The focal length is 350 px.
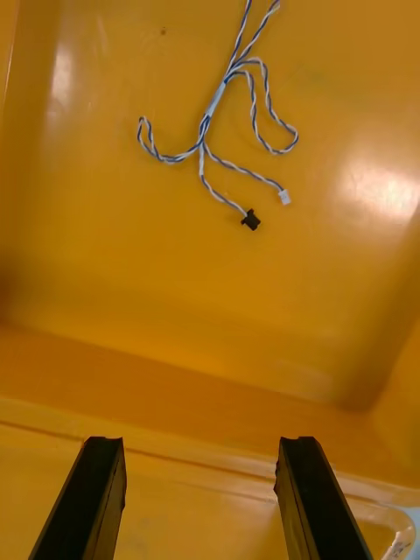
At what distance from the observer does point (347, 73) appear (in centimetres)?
20.1

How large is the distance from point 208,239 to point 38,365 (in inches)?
5.06

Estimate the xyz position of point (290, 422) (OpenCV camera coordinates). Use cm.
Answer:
(5.9, 9.6, 23.1)

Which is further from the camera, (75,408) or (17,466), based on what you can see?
(17,466)

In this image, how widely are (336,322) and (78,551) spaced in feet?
0.708

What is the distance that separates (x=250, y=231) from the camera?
22.3cm

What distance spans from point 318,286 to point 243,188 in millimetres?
84

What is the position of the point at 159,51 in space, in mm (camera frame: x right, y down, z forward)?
(-24, -129, 193)

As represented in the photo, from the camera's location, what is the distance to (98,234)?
0.718 feet

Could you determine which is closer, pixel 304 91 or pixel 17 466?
pixel 304 91

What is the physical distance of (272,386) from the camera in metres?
0.258

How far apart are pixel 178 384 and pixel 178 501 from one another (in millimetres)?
127

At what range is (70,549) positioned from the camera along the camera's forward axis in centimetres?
7.0

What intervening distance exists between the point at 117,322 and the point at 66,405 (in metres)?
0.067

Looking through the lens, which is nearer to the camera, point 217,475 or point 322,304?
point 217,475

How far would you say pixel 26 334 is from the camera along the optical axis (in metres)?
0.227

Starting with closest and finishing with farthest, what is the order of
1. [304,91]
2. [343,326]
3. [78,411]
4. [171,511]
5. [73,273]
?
[78,411]
[304,91]
[73,273]
[343,326]
[171,511]

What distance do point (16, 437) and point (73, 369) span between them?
0.045 metres

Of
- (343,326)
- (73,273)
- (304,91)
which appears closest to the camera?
(304,91)

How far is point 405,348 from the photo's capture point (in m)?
0.256

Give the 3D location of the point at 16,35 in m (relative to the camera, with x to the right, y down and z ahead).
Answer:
(-0.101, -0.132, 0.185)

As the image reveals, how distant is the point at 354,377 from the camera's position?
0.858 feet

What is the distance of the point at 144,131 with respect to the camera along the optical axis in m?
0.203
